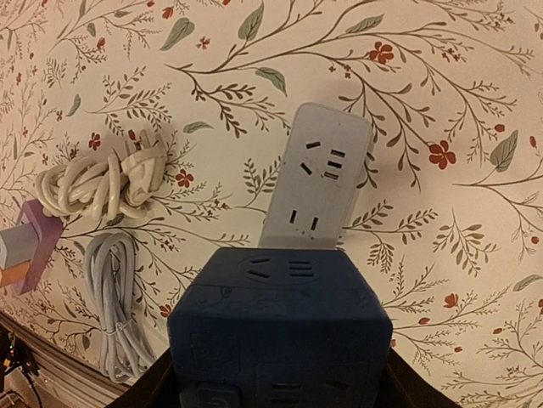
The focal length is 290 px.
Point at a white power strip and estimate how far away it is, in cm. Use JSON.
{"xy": [327, 149], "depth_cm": 15.3}
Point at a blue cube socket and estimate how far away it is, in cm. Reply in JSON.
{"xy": [274, 327], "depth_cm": 6.6}
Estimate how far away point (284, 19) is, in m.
0.171
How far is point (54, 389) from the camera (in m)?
0.358
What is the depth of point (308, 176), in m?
0.158
